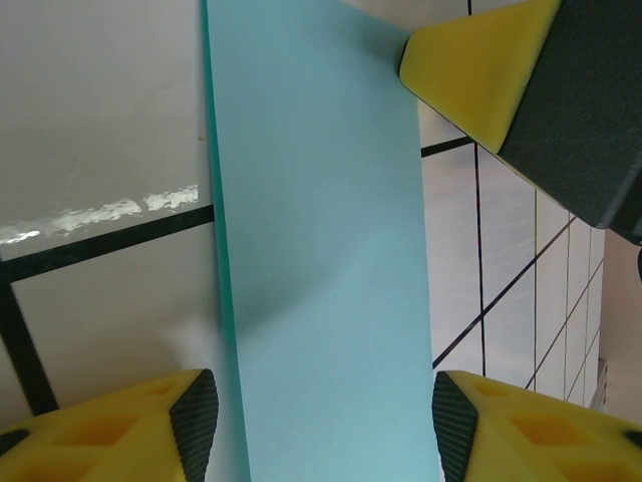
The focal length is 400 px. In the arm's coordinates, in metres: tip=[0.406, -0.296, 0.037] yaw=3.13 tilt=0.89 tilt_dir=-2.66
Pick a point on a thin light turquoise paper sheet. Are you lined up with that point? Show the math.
Thin light turquoise paper sheet: pixel (315, 136)
Spot straight below the gripper: (257, 360)
Gap right in the picture ≈ 0.021 m
Gap up in the picture ≈ 0.064 m
Picture right, in the arm's axes = (cos(yaw), sin(yaw)) = (cos(3.13), sin(3.13)) = (-1.000, 0.012)
Picture up, in the arm's axes = (-sin(yaw), cos(yaw)) = (-0.012, -1.000)
Move = gap right × picture right + gap up × picture up = 0.021 × (-1.000, 0.012) + 0.064 × (-0.012, -1.000) = (-0.022, -0.064) m
New position = tip + move = (0.406, -0.296) + (-0.022, -0.064) = (0.384, -0.360) m
Distance to move = √((-0.022)² + (-0.064)²) = 0.068 m
Lined up (within 0.02 m)? 0.068 ≥ 0.02, so no
